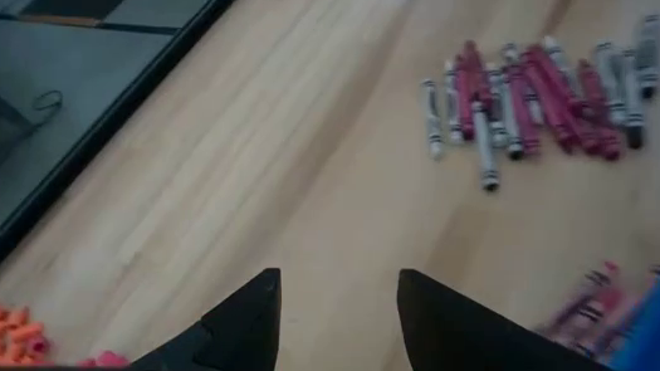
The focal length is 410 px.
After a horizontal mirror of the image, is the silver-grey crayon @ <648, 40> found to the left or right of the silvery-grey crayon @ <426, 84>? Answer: Left
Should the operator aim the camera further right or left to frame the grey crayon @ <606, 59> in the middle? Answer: Right
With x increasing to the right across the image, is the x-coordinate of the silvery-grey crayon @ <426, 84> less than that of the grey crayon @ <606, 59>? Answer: Yes
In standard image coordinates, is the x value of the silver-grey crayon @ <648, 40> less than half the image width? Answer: No
